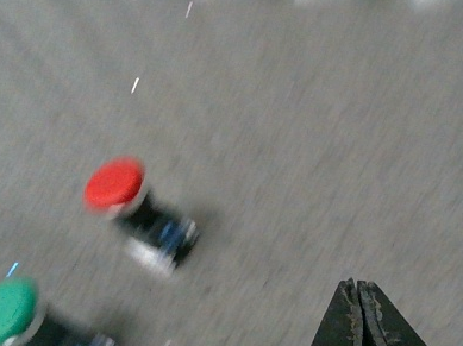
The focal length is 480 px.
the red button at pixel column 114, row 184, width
Looks like 0.036 m.
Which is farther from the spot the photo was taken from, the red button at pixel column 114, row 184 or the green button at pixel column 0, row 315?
That's the red button.
